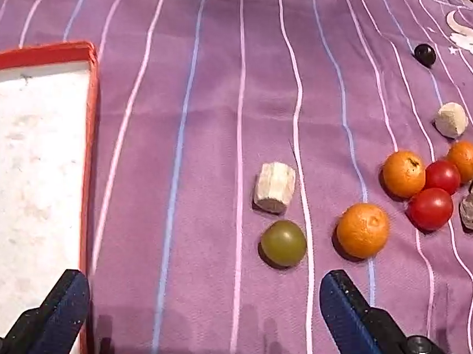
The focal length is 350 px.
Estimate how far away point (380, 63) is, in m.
0.30
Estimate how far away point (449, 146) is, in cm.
25.9
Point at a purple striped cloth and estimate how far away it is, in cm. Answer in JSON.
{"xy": [245, 51], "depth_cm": 29.6}
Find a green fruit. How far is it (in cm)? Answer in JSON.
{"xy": [283, 244], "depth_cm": 18.8}
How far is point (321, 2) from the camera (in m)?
0.35
